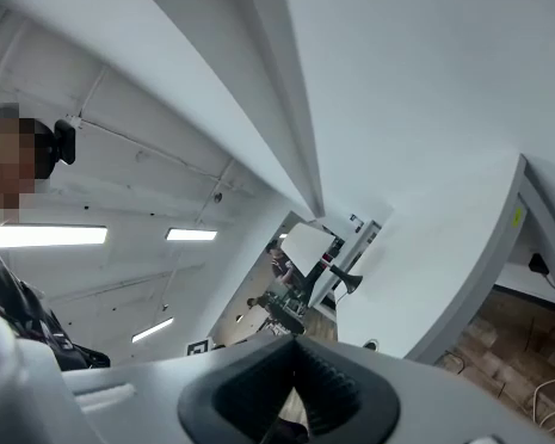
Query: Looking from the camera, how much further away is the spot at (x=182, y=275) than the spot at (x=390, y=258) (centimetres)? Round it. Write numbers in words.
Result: three hundred fifty-nine centimetres
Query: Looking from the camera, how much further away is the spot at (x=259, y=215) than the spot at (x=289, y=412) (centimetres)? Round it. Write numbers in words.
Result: three hundred two centimetres
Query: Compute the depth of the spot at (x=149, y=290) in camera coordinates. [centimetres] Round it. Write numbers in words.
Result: three hundred forty-one centimetres
